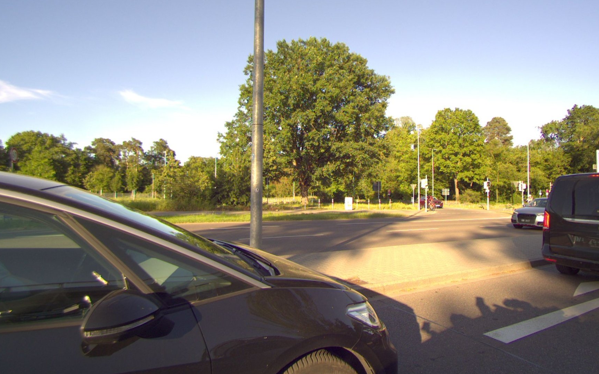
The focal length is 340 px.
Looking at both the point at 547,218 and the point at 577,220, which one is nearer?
the point at 577,220

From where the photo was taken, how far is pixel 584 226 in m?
5.47

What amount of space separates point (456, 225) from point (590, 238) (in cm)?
982

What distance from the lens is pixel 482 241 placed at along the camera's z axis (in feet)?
29.9

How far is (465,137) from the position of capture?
73793 millimetres

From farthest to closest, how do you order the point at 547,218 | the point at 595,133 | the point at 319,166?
the point at 595,133 → the point at 319,166 → the point at 547,218

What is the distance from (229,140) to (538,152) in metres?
73.3

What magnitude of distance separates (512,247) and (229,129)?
1576 inches

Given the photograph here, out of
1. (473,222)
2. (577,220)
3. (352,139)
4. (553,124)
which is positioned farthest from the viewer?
(553,124)

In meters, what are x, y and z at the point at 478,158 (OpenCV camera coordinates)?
(38.48, -5.99, 72.94)

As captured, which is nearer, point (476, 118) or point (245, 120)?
point (245, 120)

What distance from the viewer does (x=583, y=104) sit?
7538cm

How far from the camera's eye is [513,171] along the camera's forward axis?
73.0 metres

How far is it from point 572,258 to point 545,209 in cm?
89

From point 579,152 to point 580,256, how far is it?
302ft

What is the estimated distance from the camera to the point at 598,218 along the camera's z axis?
209 inches

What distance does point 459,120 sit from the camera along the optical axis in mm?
77007

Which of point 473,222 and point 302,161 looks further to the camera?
point 302,161

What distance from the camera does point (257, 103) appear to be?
17.7 ft

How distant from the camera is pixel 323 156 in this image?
167 ft

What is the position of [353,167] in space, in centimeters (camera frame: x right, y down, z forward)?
(772, -274, 4908)

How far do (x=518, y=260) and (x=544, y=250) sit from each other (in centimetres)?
102

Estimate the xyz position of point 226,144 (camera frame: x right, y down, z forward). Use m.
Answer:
(-9.01, -5.09, 42.34)
